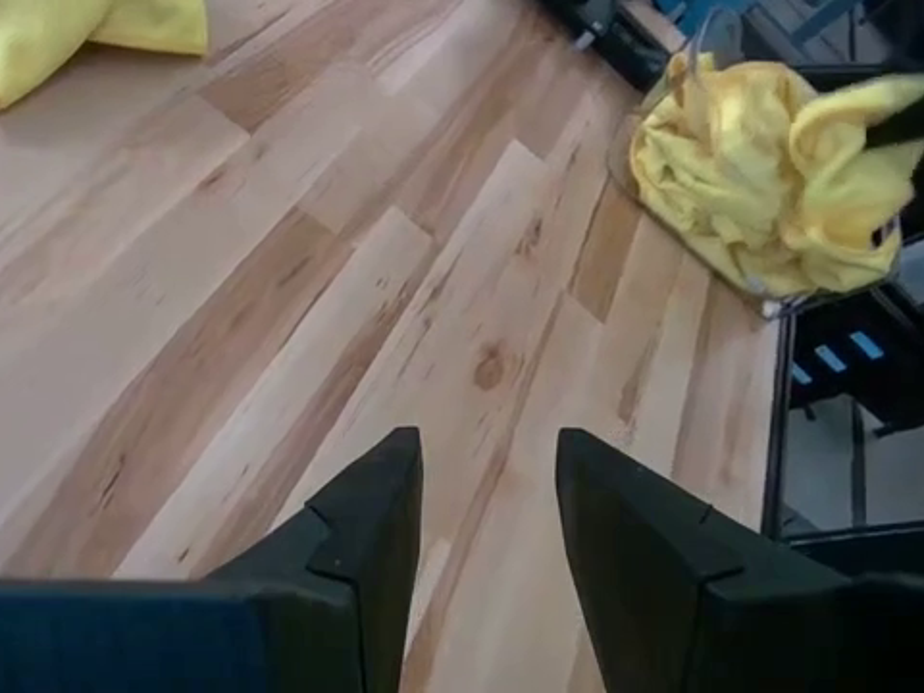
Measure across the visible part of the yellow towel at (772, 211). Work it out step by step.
Real size ≈ 19.7 cm
Opposite edges: (765, 294), (785, 66)
Size in pixels = √((785 - 765)² + (294 - 66)²) = 229 px
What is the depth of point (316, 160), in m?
0.38
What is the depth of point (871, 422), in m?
2.57
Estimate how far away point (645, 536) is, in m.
0.07
